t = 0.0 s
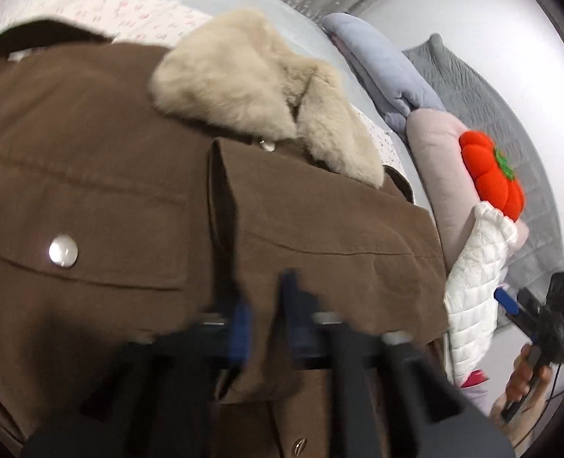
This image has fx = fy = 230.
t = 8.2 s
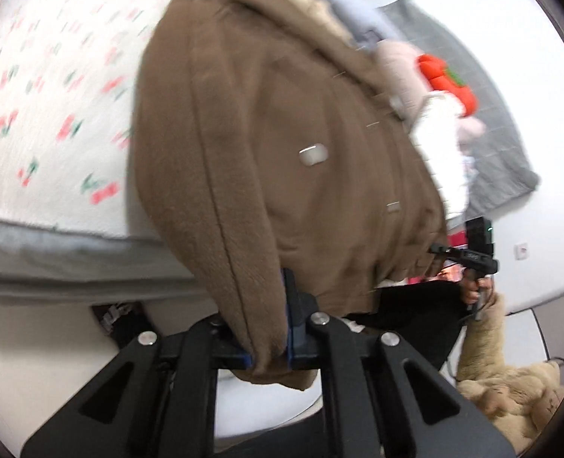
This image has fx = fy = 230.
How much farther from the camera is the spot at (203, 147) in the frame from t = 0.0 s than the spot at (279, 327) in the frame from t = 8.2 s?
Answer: 4.9 centimeters.
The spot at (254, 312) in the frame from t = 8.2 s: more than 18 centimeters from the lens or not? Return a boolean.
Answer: False
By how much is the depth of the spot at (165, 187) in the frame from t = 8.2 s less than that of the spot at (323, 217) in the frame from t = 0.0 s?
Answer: 7.2 centimeters.
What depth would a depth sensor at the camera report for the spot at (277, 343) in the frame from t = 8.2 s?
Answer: 7.5 centimeters.
